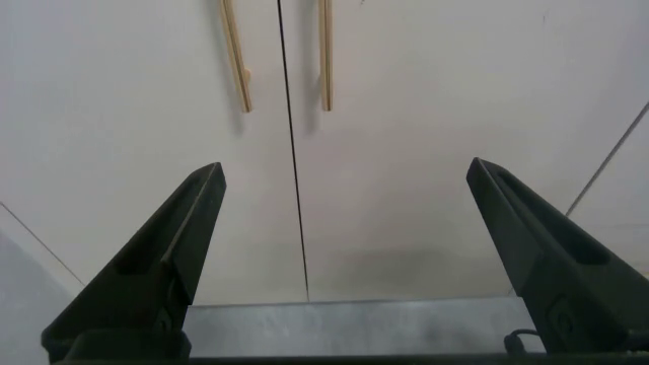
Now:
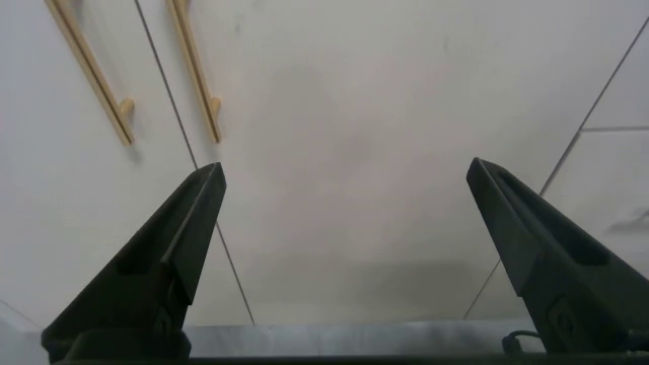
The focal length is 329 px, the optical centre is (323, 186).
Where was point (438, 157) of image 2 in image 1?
[519, 126]
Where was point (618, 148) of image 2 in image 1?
out of view
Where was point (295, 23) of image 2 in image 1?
out of view
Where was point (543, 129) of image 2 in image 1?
[615, 98]
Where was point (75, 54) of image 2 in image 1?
[229, 24]
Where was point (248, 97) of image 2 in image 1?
[368, 67]
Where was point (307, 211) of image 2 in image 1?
[391, 180]
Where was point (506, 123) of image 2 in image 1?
[585, 93]
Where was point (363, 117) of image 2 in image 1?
[463, 86]
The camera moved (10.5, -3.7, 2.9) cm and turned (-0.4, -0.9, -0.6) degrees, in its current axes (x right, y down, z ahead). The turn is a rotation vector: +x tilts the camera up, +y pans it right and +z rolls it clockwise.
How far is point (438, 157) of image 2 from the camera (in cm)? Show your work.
Match in image 1: (519, 126)
Lens distortion: small
With the camera's turn undone = (519, 126) rotated by (0.4, 0.9, 0.6) degrees = (527, 125)
Shift in x = 527 - 438 = 89 px
Pixels from centre = 527 - 323 = 204 px
Depth = (focal length * move right - pixels from centre * move ahead) / shift = (329 * 10.5 - 204 * 2.9) / 89 = (3454.5 - 591.6) / 89 = 2862.9 / 89 = 32.2 cm
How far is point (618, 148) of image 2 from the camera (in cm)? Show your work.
Match in image 1: out of view, so can't triangulate
Estimated depth ≈ 31.7 cm
